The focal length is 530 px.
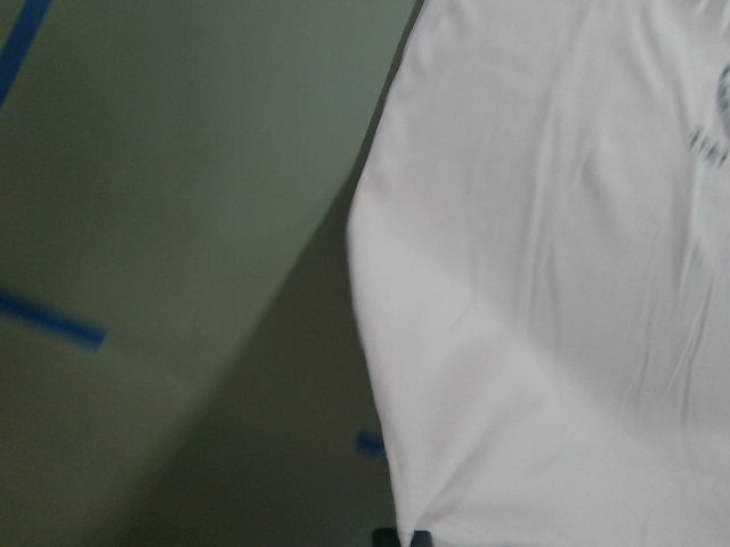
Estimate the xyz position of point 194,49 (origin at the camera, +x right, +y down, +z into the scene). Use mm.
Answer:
(-90, -120, 279)

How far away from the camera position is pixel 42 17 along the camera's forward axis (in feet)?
0.86

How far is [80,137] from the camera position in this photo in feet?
0.88

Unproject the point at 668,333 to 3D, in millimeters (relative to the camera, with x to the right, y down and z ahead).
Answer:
(203, 38, 355)

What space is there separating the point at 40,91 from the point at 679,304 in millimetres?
400

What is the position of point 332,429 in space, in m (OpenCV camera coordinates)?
(-0.019, 0.089, 0.309)

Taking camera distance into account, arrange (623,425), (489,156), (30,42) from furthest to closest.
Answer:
(623,425)
(489,156)
(30,42)

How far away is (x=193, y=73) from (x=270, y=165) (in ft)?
0.20

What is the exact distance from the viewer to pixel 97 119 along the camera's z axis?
10.66 inches

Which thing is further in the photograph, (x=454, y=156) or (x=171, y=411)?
(x=454, y=156)

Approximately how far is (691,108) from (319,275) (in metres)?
0.27

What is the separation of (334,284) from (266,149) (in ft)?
0.27

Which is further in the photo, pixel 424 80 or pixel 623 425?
pixel 623 425

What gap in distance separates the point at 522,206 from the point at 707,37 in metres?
0.18

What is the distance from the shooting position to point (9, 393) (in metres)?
0.27

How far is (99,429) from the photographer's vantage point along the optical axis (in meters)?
0.28

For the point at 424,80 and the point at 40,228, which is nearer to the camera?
the point at 40,228

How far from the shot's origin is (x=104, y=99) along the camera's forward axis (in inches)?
10.66

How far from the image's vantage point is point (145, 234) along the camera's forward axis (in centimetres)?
28.0

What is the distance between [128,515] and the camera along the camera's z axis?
286 millimetres

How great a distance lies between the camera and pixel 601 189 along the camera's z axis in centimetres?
33.6

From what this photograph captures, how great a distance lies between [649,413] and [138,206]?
1.132 feet

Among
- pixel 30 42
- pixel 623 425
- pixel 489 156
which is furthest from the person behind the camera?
pixel 623 425
